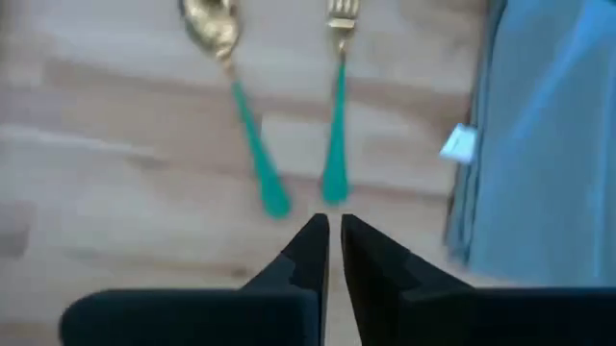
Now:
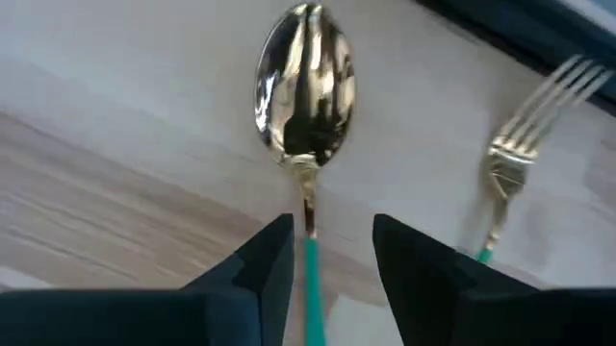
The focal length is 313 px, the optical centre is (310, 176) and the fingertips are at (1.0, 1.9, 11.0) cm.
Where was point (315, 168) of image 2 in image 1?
[229, 53]
